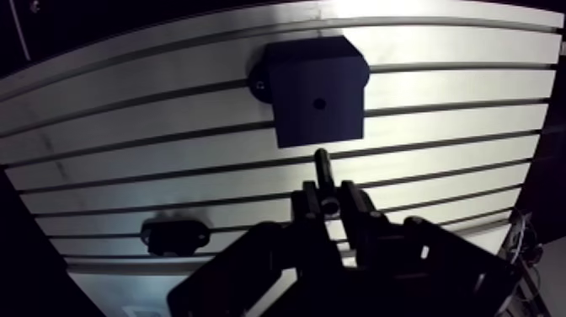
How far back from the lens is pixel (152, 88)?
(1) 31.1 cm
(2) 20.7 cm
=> 1
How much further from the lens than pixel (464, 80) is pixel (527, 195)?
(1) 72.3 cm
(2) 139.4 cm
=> 2
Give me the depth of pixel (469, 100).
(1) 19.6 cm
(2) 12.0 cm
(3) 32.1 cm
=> 3
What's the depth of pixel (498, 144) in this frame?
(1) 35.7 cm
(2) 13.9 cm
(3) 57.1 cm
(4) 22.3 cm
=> 1
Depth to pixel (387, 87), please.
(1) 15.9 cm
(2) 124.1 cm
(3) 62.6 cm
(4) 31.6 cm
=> 4
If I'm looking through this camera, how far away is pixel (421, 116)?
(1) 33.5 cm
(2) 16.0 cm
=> 1
